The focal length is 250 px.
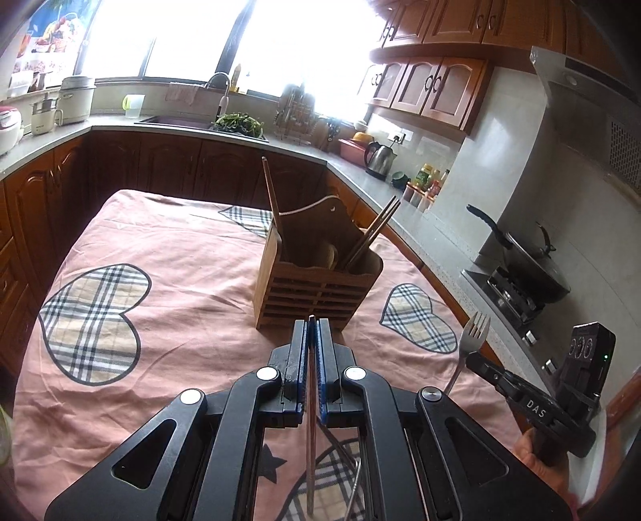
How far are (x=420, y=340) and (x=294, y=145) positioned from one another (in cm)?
138.1

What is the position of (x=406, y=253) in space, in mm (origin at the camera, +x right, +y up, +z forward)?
(321, 30, 772)

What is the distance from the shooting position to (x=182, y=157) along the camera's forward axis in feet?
3.654

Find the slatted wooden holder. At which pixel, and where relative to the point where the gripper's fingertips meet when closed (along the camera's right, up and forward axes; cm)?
(317, 289), offset (1.1, 0.2, 18.2)

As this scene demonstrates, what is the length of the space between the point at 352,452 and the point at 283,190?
1.368 m

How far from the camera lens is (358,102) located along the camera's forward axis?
159.6cm

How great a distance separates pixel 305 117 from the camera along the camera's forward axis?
58.95 inches

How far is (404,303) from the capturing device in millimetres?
504

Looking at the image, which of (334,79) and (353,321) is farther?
(334,79)

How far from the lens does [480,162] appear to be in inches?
30.95

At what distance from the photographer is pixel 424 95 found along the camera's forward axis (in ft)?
3.217

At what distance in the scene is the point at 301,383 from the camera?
0.254ft

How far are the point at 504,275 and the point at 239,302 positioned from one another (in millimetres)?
796

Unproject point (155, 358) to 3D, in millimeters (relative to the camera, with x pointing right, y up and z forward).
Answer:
(-177, -109, 230)

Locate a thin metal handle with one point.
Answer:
(356, 481)

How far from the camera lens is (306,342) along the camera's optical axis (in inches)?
4.07

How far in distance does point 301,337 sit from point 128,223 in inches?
18.65

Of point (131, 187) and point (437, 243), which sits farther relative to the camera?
point (131, 187)

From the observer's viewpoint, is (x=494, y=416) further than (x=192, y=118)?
No
